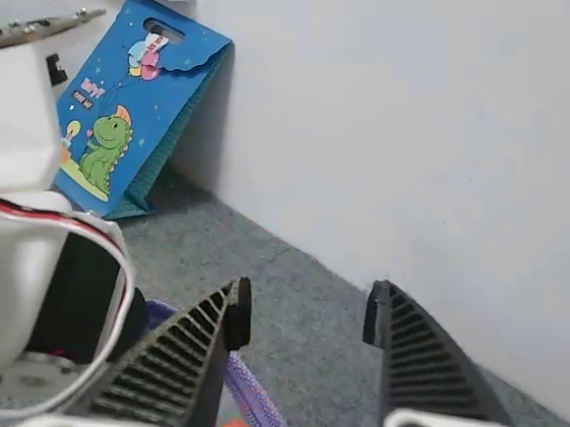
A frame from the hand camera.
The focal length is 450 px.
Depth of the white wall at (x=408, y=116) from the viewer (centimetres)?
~44.6 centimetres
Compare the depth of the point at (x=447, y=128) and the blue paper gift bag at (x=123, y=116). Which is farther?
The blue paper gift bag at (x=123, y=116)
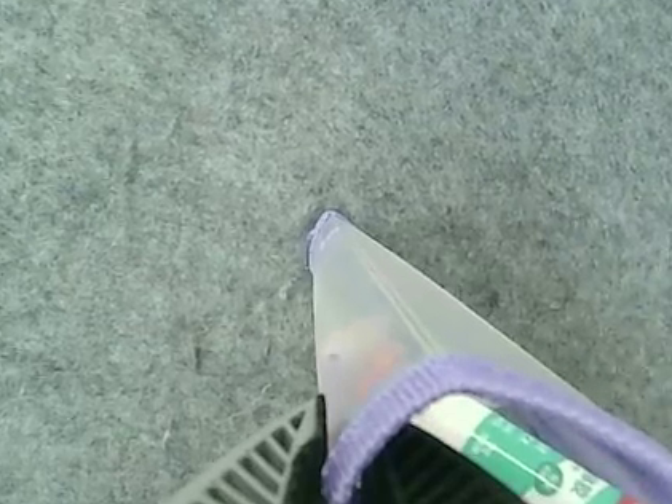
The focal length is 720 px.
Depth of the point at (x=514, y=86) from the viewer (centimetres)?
~27.2 centimetres
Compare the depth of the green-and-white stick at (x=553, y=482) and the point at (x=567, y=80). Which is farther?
The point at (x=567, y=80)
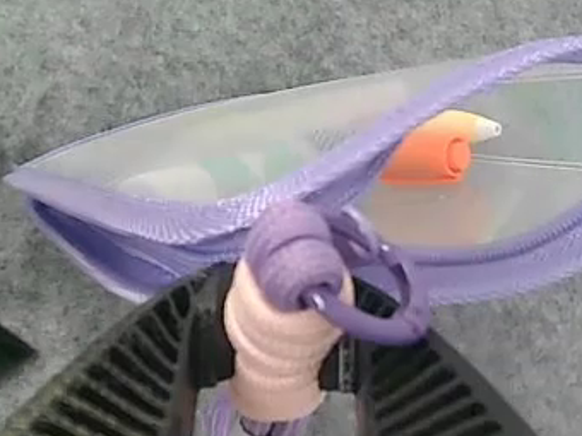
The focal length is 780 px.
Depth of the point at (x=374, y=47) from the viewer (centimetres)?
~38.7 centimetres
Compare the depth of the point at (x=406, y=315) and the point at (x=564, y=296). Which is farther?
The point at (x=564, y=296)
